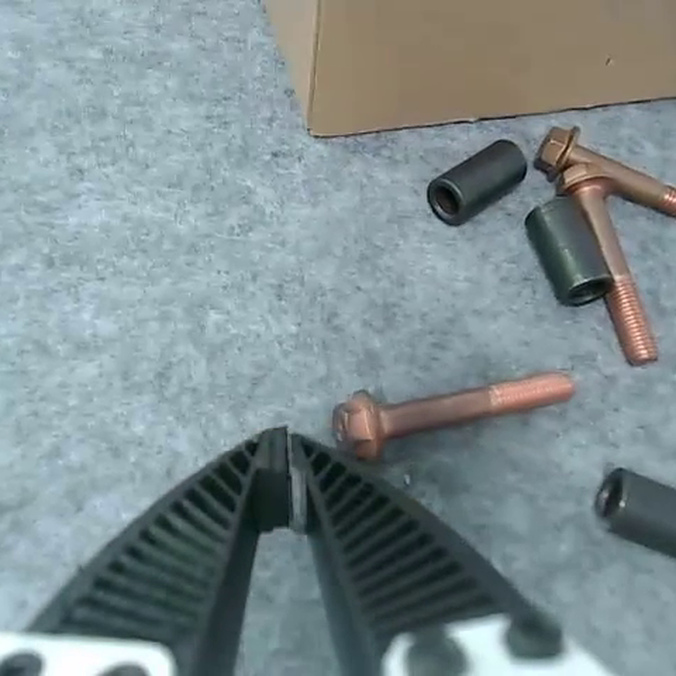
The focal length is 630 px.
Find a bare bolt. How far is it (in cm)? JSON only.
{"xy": [587, 183], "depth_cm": 22.6}
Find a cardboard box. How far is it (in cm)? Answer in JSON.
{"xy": [375, 64], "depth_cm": 22.0}
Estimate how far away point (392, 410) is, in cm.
17.9
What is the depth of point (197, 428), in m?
0.18
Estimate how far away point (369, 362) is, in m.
0.20
